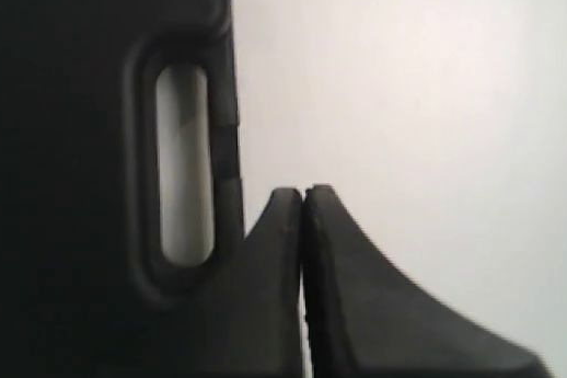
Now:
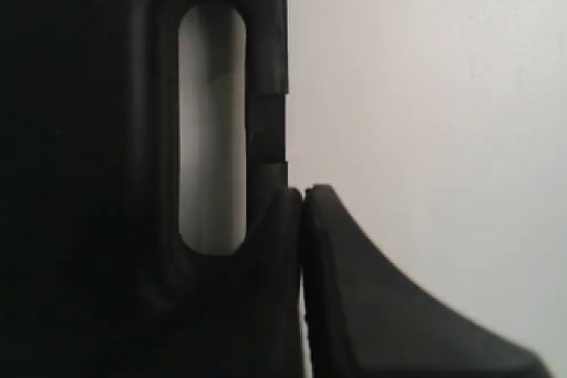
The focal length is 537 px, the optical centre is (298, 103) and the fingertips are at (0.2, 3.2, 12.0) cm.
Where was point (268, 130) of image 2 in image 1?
[228, 154]
